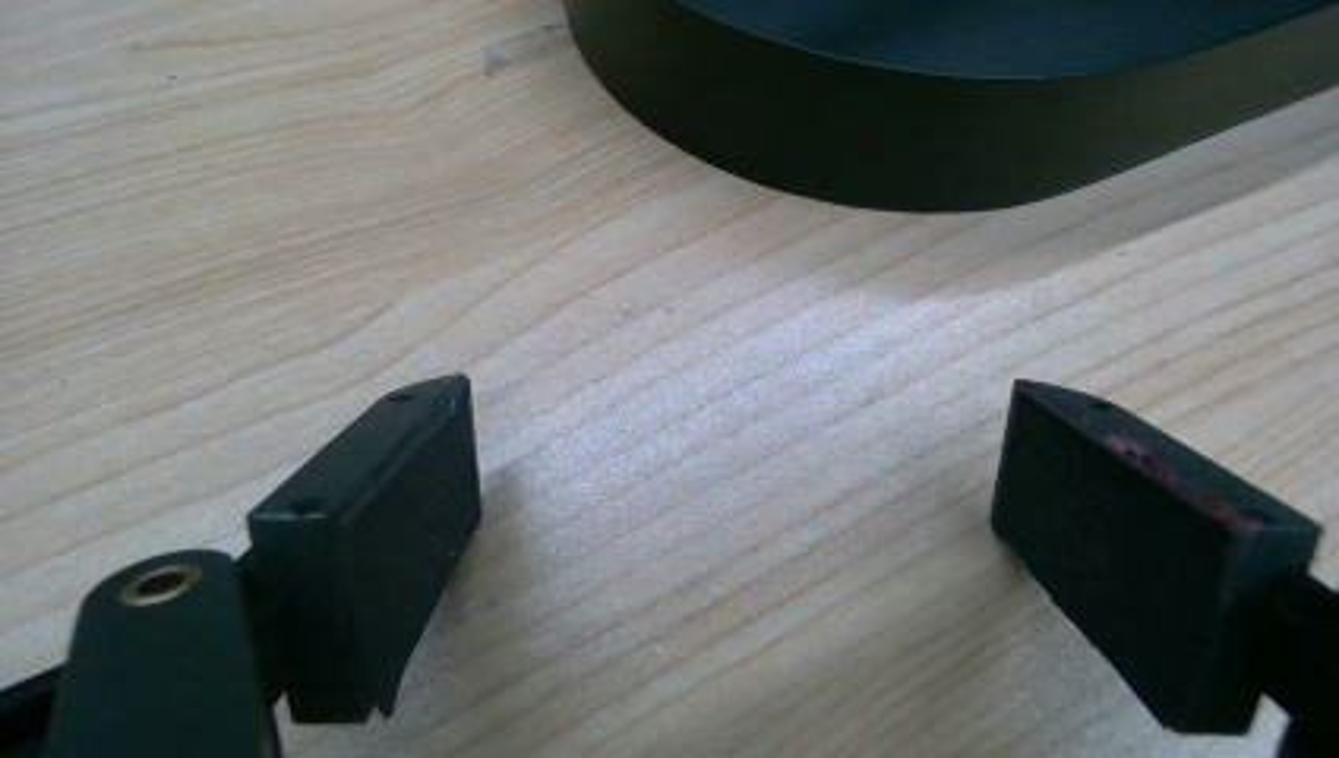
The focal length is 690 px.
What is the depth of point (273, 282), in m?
0.127
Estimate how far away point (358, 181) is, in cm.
13.9
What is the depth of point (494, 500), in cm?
11.1
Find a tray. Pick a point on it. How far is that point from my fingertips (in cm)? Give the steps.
Where the fingertips would meet: pixel (728, 424), depth ~ 11.4 cm
Tray: pixel (945, 143), depth ~ 12.2 cm
Ahead = object depth - fingertip depth = 12.2 - 11.4 = 0.8 cm
Right of the fingertips ~ 4.0 cm
Down from the fingertips ~ -4.9 cm
Straight-line distance = sqrt(ahead**2 + right**2 + down**2) = sqrt(0.8**2 + 4.0**2 + (-4.9)**2) = 6.4 cm
